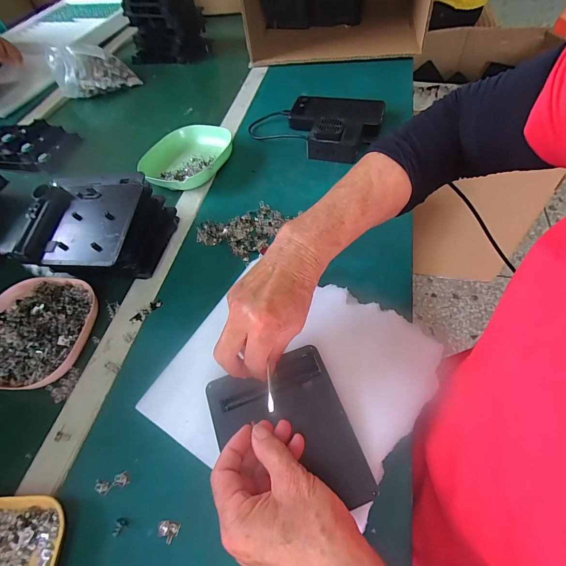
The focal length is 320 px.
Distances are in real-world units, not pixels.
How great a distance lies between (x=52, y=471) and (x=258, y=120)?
0.575m

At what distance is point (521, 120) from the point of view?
25.5 cm

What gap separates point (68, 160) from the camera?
0.567 m

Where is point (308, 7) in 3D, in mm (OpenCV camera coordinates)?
(61, -660, 775)

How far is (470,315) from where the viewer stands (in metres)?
1.128

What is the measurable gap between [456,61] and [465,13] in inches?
10.55

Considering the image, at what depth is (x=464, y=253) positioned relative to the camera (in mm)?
1197

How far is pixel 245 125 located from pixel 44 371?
1.593 ft

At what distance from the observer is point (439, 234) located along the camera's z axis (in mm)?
1183

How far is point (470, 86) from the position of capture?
28.6 cm

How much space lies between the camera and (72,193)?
1.287 ft

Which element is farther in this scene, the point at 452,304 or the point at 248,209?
the point at 452,304

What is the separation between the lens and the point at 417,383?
30.5 cm

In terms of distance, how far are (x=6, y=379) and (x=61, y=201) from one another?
20.6cm

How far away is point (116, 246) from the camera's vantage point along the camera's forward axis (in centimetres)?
35.8

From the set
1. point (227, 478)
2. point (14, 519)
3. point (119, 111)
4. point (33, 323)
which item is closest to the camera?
point (227, 478)

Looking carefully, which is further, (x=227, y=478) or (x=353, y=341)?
(x=353, y=341)

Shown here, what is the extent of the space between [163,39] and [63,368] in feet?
2.479

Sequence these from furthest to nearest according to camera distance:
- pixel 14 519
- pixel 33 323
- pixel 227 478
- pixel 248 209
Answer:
pixel 248 209, pixel 33 323, pixel 14 519, pixel 227 478

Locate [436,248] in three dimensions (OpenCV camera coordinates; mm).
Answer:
(572, -127, 1206)

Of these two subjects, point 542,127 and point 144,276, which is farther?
point 144,276

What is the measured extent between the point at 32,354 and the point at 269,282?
0.280 metres

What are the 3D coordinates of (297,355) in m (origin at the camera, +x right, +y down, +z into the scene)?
(0.014, 0.071, 0.318)
